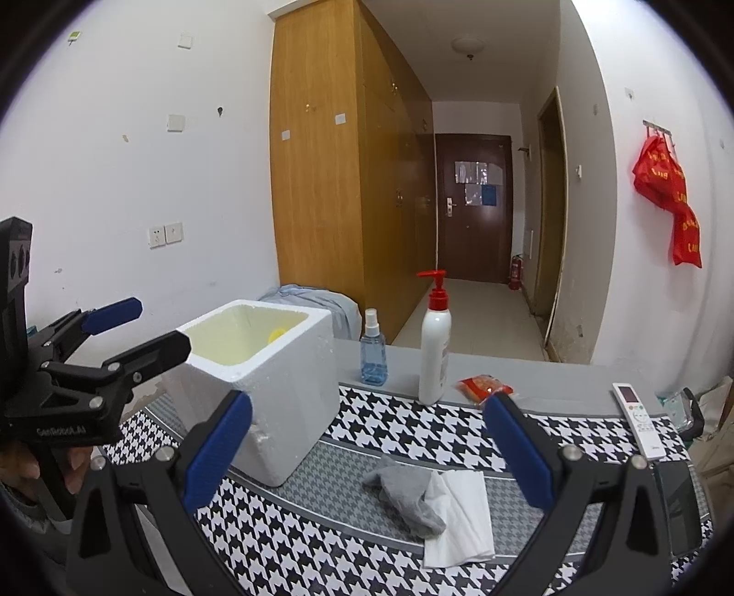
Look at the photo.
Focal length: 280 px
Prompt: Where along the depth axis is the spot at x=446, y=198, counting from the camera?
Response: around 345.3 cm

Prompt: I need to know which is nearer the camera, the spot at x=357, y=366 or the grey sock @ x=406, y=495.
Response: the grey sock @ x=406, y=495

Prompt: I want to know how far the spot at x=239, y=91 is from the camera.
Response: around 108.5 cm

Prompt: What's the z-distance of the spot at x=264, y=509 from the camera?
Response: around 24.1 cm

